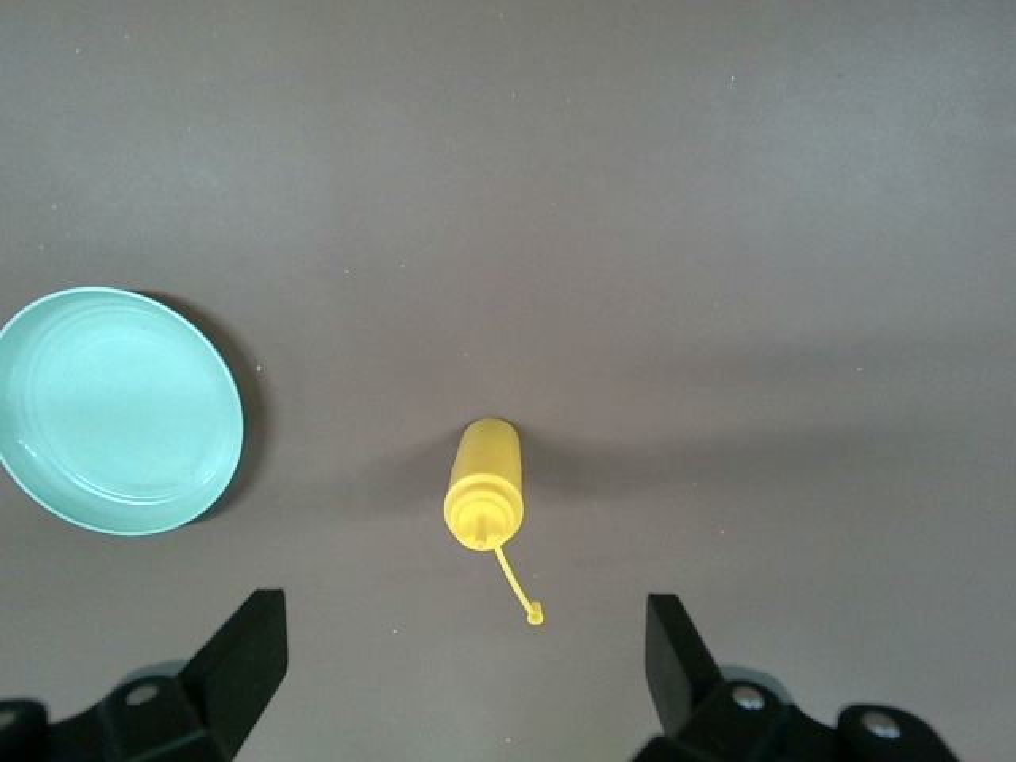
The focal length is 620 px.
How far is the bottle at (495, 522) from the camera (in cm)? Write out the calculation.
Physical span ≈ 4.2 cm
Edges: (450, 529), (522, 519)
Span in pixels = √((522 - 450)² + (529 - 519)²) = 73 px
Distance = focal length · physical span / span in pixels = 620 · 4.2 / 73 = 35.7 cm
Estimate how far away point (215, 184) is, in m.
0.455
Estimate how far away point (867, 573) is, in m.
0.526
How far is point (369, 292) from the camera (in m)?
0.473
